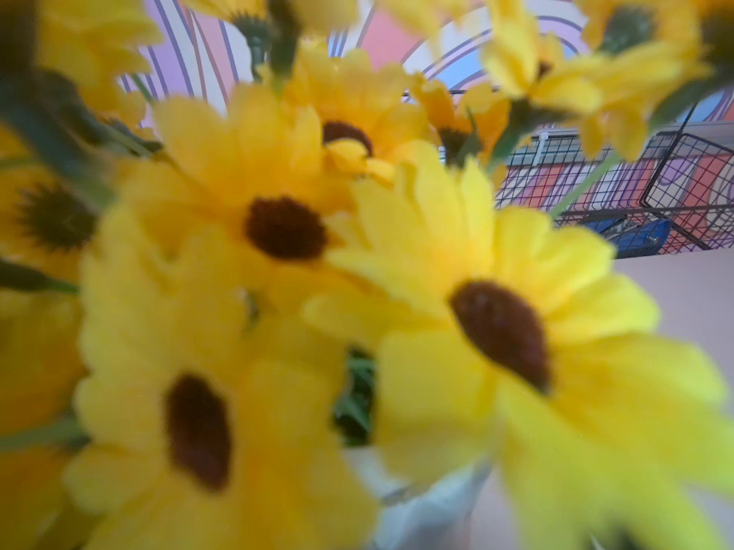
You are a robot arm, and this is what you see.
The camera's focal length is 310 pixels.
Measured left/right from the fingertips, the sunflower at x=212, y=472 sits 31 millimeters left.
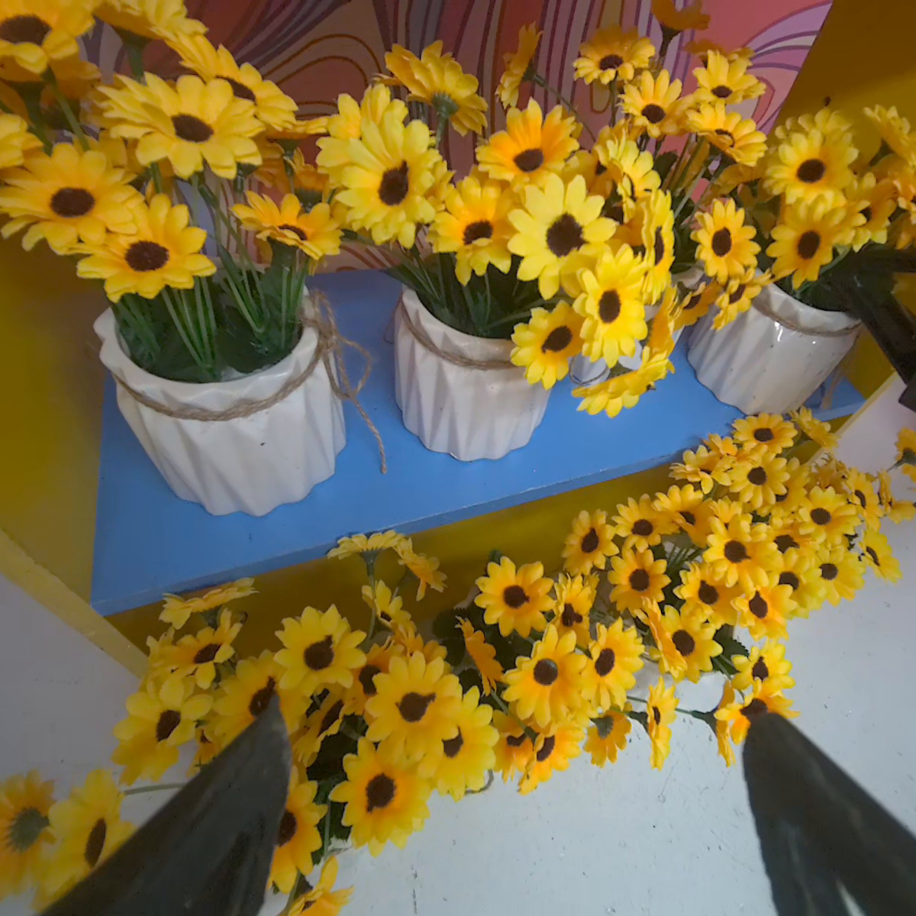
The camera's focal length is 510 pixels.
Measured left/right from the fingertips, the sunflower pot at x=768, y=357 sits 160 millimeters right.
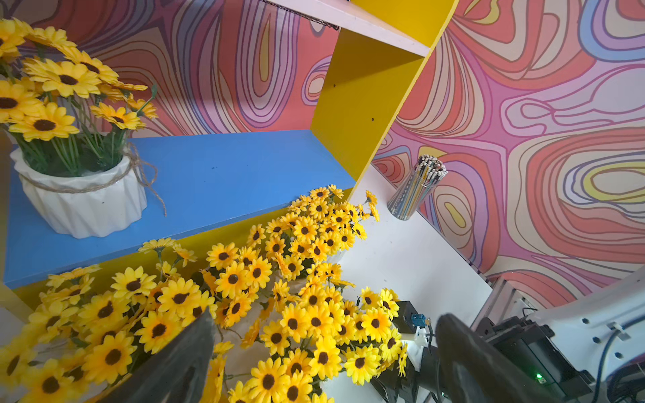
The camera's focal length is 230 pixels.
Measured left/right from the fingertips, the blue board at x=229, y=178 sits 160 millimeters left.
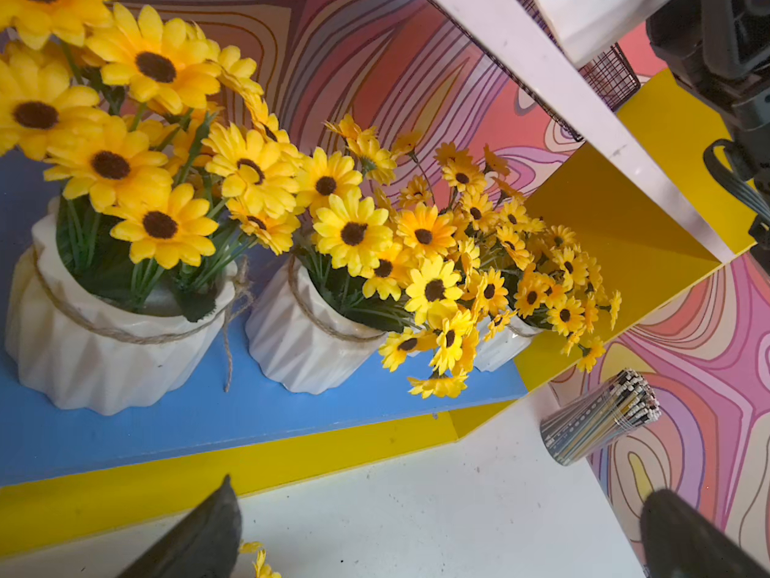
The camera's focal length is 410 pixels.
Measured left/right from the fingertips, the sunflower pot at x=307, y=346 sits 85 millimeters left.
